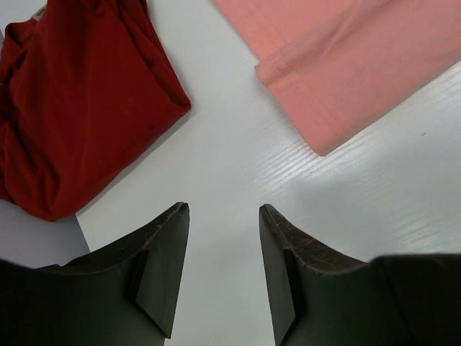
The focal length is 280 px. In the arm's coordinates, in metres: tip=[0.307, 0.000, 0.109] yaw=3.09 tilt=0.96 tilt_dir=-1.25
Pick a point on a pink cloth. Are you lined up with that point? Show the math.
Pink cloth: pixel (343, 60)
Going straight down, the gripper lands at: (279, 194)
Offset right in the image ≈ 0.050 m
Offset up in the image ≈ 0.099 m
Image right, in the arm's axes = (cos(yaw), sin(yaw)) = (cos(3.09), sin(3.09)) = (-0.999, 0.052)
Image up, in the arm's axes = (-sin(yaw), cos(yaw)) = (-0.052, -0.999)
Move = offset right * image right + offset up * image up = 0.050 * (-0.999, 0.052) + 0.099 * (-0.052, -0.999) = (-0.055, -0.096) m
New position = tip + move = (0.307, 0.000) + (-0.055, -0.096) = (0.252, -0.096) m
Distance to move = sqrt((-0.055)^2 + (-0.096)^2) = 0.111 m
Lined up (within 0.02 m)? 0.111 >= 0.02, so no
